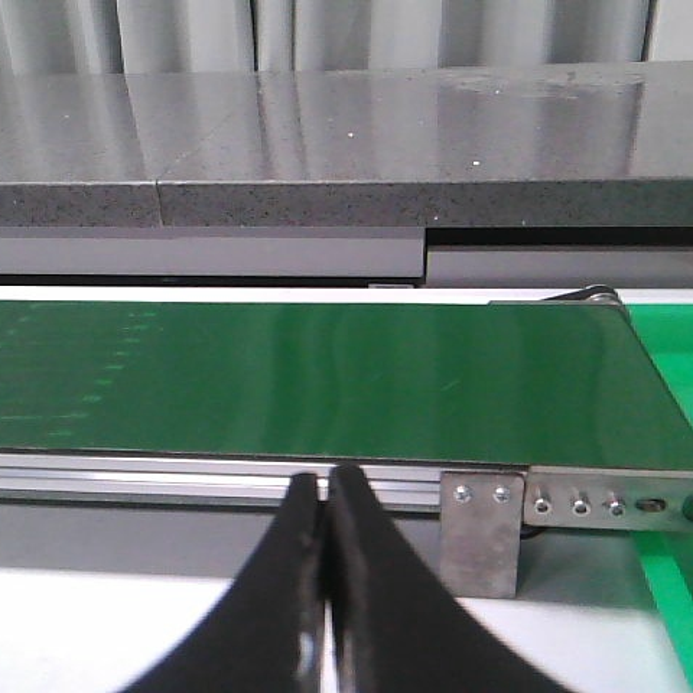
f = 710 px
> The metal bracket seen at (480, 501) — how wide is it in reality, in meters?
about 0.03 m
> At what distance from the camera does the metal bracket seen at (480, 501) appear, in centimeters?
about 29 cm
